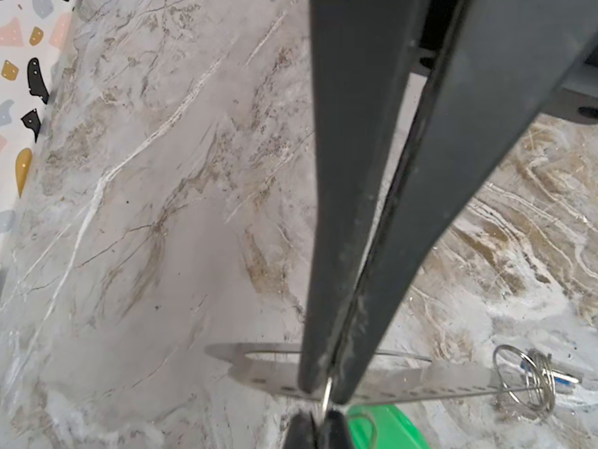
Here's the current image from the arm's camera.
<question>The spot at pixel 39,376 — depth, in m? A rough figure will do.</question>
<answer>About 0.48 meters from the camera.</answer>
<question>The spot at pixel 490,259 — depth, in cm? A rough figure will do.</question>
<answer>Roughly 34 centimeters.</answer>
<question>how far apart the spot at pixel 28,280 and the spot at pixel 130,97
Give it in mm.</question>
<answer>roughly 216 millimeters</answer>
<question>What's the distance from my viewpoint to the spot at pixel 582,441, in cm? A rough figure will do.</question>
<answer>Depth: 30 centimeters.</answer>
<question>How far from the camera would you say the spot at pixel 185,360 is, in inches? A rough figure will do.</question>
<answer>Its depth is about 17 inches.</answer>
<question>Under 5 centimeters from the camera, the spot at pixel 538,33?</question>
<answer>Nope</answer>
